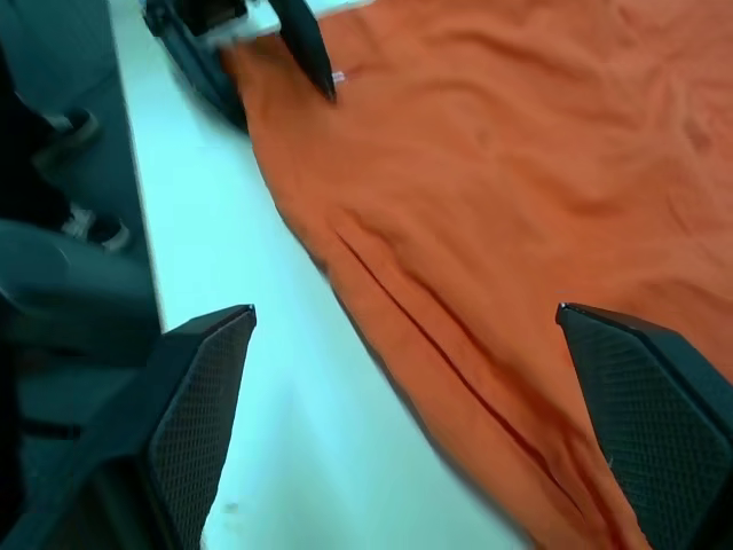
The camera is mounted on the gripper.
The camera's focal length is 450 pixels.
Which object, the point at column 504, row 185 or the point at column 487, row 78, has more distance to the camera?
the point at column 487, row 78
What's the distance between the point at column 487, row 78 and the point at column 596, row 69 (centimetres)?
approximately 6 cm
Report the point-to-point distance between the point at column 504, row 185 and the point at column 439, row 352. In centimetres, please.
approximately 9 cm
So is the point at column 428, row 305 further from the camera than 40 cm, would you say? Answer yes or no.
no
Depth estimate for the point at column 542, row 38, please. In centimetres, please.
approximately 28 cm
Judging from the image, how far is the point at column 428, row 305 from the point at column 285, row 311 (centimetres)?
approximately 6 cm
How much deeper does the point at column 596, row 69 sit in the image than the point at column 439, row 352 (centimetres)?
approximately 9 cm
